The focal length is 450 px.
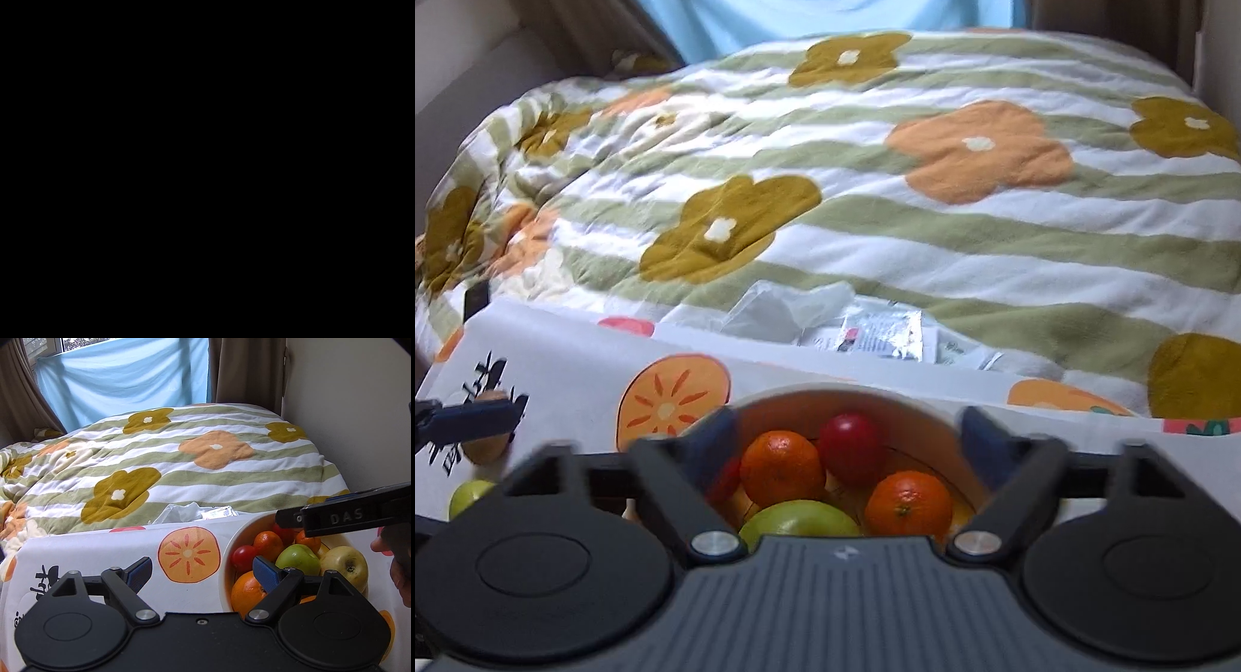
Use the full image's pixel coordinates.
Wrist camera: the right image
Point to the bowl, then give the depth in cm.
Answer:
(778, 407), 20.8 cm

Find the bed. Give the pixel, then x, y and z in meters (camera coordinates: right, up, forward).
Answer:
(899,209), at (0.093, 0.165, 0.565)

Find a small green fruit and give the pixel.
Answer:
(470,494)

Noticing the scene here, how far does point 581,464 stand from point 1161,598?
10.3 cm

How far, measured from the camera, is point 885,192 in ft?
1.93

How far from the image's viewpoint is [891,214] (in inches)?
22.17

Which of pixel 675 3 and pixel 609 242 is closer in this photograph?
pixel 609 242

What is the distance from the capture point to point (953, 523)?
17.5 centimetres

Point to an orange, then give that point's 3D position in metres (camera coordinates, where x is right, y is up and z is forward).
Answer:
(782, 467), at (-0.020, -0.057, 0.188)

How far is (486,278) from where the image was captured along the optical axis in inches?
31.80

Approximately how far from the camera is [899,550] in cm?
5.8

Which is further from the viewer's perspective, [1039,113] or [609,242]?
[609,242]

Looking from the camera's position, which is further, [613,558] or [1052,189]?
[1052,189]

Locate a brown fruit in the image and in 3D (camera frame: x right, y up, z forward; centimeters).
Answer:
(488,446), at (-25.6, -8.7, 25.7)

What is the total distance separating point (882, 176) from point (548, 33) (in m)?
1.56

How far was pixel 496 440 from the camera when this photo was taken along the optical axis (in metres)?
0.26

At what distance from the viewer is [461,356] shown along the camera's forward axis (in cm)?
35.9

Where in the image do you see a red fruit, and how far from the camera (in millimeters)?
(853, 444), 190 millimeters

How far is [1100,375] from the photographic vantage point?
1.221ft

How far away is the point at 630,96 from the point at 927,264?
3.418 feet

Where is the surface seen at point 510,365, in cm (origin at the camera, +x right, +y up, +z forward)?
(-28.6, -3.1, 32.9)

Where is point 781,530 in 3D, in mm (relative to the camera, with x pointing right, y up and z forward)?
(-18, -72, 155)

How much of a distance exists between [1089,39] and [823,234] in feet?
2.82
